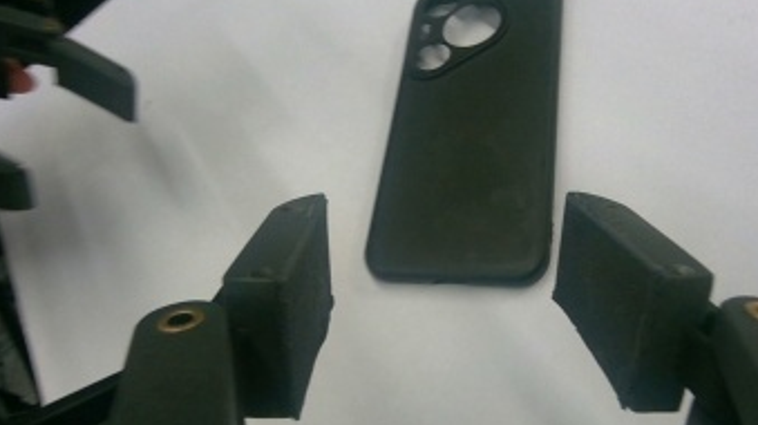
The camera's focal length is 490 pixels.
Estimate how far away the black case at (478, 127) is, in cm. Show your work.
Physical size: about 7.6 cm
Edge pixels: (391, 124), (554, 131)
Apparent size = sqrt((554 - 391)^2 + (131 - 124)^2) = 163 px
Distance from the camera = focal length * physical size / apparent size = 490 * 7.6 / 163 = 22.8 cm
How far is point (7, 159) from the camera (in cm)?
17.1
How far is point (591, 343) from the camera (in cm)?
9.5
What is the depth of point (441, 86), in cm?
23.2
